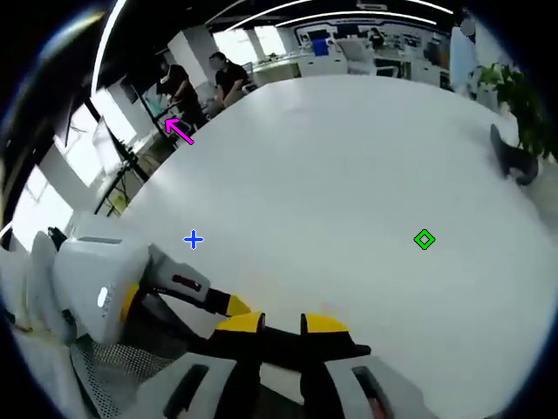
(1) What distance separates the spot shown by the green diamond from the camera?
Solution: Roughly 6.8in from the viewpoint.
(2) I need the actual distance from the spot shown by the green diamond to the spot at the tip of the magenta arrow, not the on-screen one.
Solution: Approximately 94.0in.
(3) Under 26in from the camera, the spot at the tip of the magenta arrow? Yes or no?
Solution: no
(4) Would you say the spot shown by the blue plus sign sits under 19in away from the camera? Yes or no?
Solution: yes
